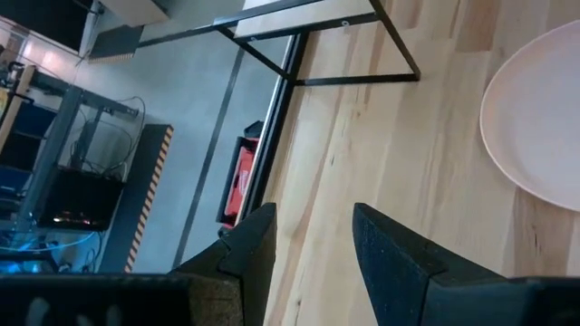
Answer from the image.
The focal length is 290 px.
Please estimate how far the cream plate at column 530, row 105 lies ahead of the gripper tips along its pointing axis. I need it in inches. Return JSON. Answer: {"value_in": 8.0}
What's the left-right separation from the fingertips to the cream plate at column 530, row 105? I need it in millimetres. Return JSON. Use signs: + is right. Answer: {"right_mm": 233}
